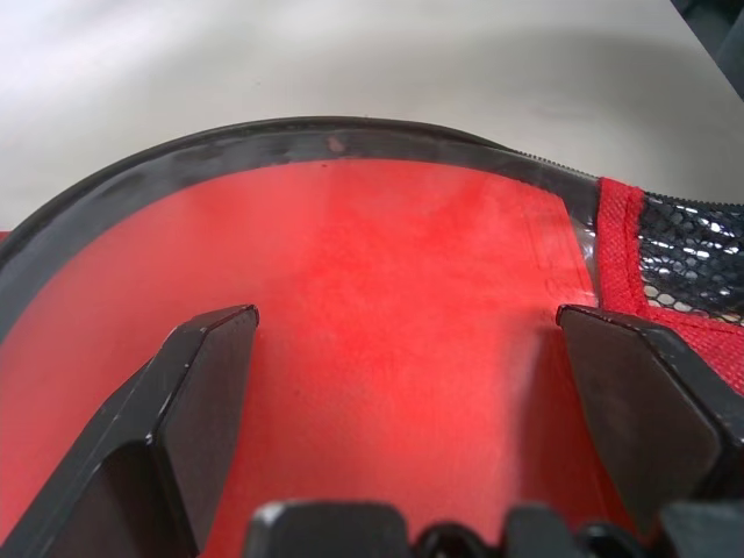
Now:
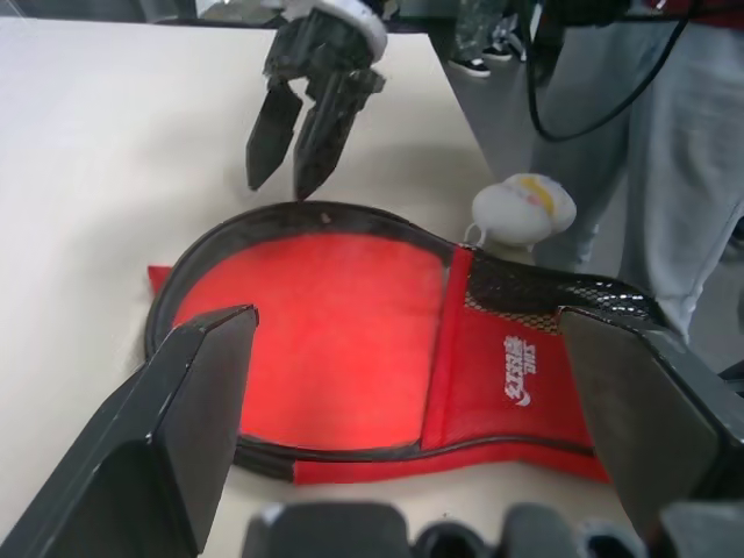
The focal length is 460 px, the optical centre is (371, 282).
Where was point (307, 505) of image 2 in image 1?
on the gripper
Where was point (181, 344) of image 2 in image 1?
on the gripper
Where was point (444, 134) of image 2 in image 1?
[613, 18]
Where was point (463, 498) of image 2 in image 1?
out of view
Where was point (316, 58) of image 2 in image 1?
out of view
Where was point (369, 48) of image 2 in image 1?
out of view
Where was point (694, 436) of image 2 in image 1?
on the gripper
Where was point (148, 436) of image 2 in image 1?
on the gripper
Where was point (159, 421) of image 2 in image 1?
on the gripper
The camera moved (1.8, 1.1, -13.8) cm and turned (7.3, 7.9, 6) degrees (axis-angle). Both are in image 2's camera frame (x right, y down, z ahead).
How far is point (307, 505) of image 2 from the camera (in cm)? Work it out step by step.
In image 1: it moves with the camera, so can't triangulate
Depth by eye ≈ 4.9 cm
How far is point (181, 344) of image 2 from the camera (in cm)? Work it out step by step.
In image 1: it moves with the camera, so can't triangulate
Depth by eye ≈ 7.2 cm
